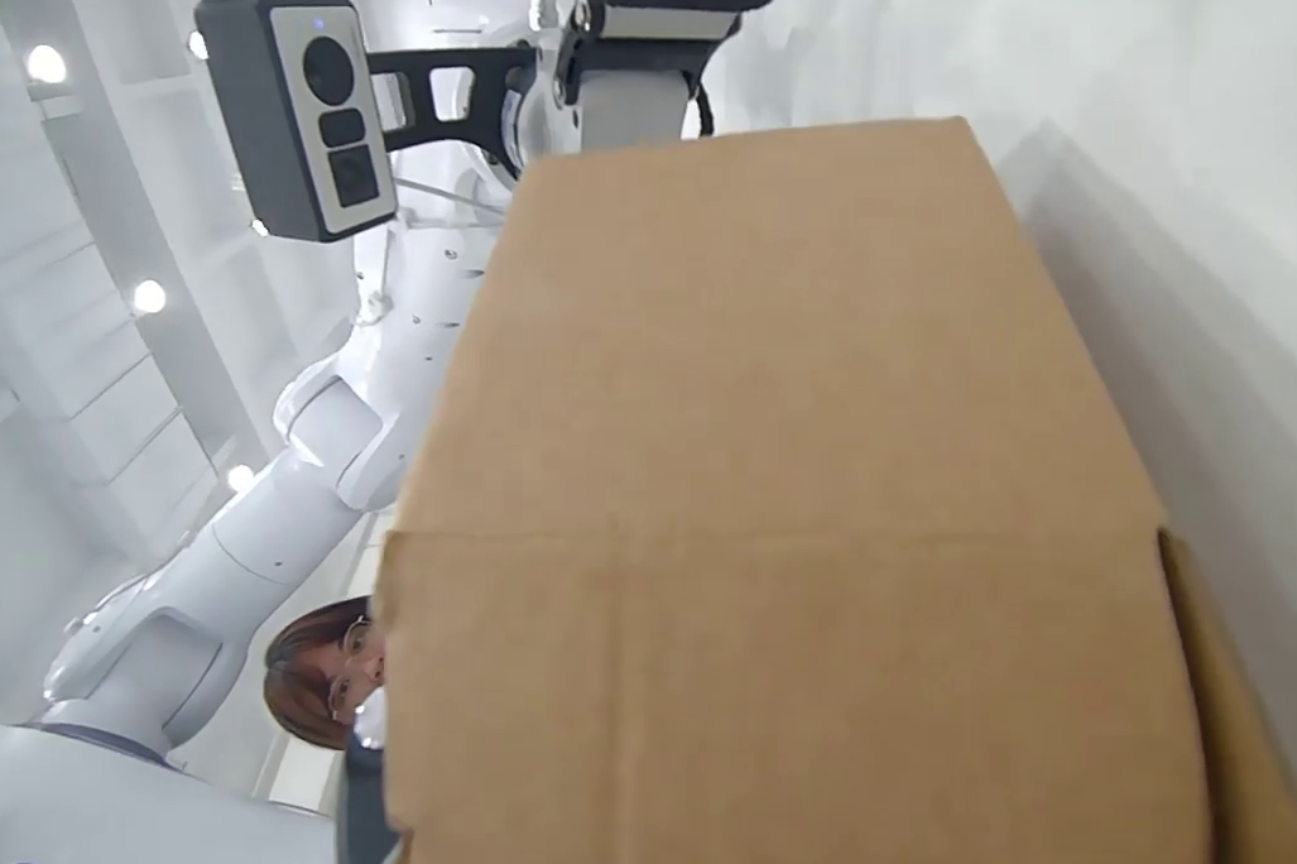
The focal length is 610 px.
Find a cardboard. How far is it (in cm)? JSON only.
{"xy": [786, 658], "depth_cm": 5.1}
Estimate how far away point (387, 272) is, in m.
0.350
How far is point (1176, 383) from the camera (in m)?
0.079
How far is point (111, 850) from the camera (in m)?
0.306
